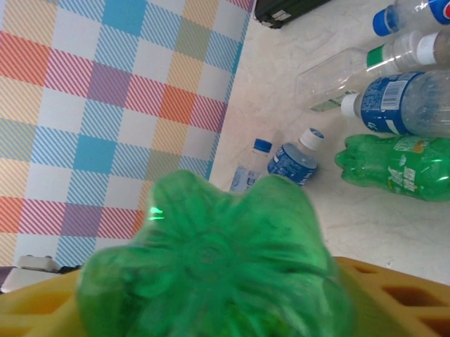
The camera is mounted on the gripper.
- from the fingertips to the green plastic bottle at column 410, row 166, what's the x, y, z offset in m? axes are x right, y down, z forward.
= (0.171, -0.038, 0.158)
